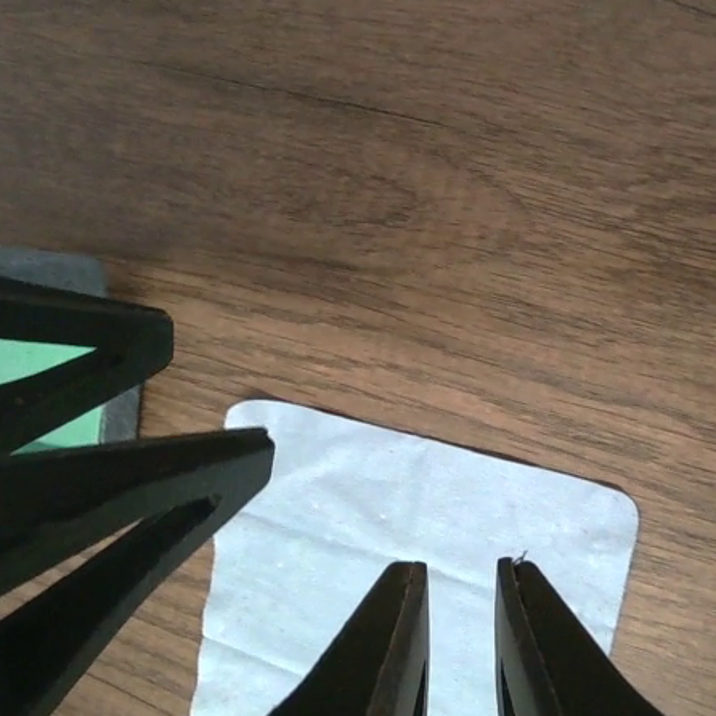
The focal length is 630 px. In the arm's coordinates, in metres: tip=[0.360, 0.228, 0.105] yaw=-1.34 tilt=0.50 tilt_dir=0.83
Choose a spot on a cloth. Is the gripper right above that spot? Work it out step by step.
Cloth: pixel (362, 498)
Going straight down, the gripper lands at: (551, 481)
Offset right in the image ≈ -0.060 m
Offset up in the image ≈ -0.010 m
Image right, in the arm's axes = (cos(yaw), sin(yaw)) = (cos(-1.34), sin(-1.34)) = (0.229, -0.973)
Image up, in the arm's axes = (-sin(yaw), cos(yaw)) = (0.973, 0.229)
Move = offset right * image right + offset up * image up = -0.060 * (0.229, -0.973) + (-0.010) * (0.973, 0.229) = (-0.023, 0.056) m
Goal = tip + move = (0.360, 0.228) + (-0.023, 0.056) = (0.337, 0.284) m
Length of the move = sqrt((-0.023)^2 + 0.056^2) = 0.061 m
Lined up (within 0.02 m)? 0.061 >= 0.02, so no
